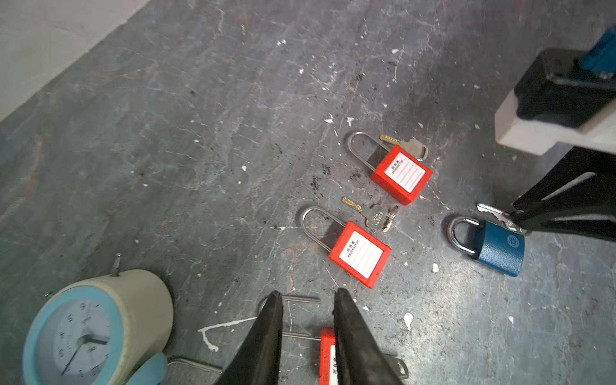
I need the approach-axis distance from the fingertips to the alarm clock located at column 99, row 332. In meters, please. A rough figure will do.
0.04 m

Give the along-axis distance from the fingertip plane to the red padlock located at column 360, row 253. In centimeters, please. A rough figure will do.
9 cm

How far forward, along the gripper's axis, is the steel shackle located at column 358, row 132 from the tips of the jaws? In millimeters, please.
181 mm

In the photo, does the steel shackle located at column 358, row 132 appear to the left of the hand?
no

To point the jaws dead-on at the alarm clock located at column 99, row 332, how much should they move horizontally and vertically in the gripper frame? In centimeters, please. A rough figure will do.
left 16 cm and down 8 cm

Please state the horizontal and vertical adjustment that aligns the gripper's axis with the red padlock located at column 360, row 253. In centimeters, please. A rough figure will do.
right 5 cm and down 5 cm

